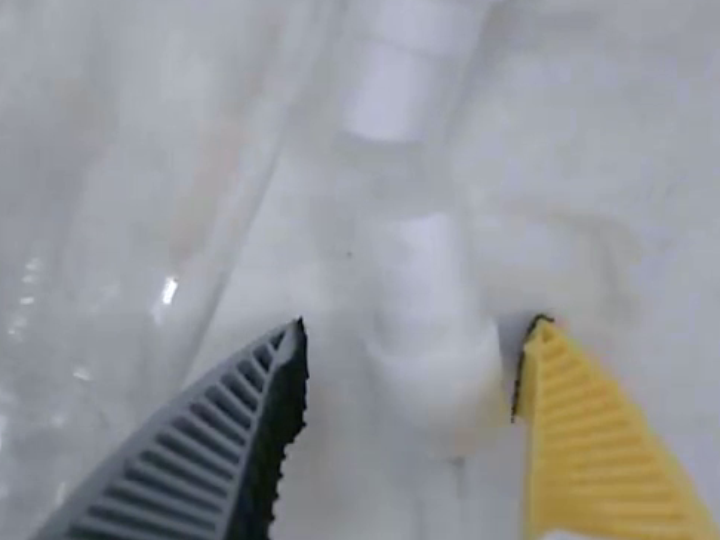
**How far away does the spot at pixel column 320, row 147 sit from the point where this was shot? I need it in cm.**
I'd estimate 12.6 cm.

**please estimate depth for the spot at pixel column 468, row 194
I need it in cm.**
I'd estimate 12.5 cm.

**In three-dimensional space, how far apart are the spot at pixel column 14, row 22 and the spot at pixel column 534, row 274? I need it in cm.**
About 10.9 cm.

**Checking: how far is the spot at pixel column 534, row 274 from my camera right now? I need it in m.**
It's 0.130 m away.

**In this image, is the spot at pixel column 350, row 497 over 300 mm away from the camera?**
no

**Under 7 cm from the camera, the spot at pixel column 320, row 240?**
no

